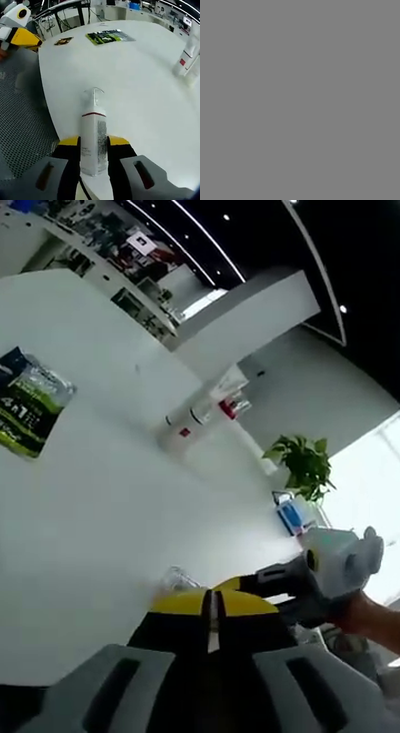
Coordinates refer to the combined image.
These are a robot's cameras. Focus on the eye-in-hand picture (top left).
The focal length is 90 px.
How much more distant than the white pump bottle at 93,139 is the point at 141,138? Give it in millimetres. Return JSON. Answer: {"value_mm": 25}
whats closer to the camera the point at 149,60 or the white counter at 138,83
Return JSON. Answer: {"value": "white counter at 138,83"}
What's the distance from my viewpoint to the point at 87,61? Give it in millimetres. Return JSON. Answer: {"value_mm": 204}
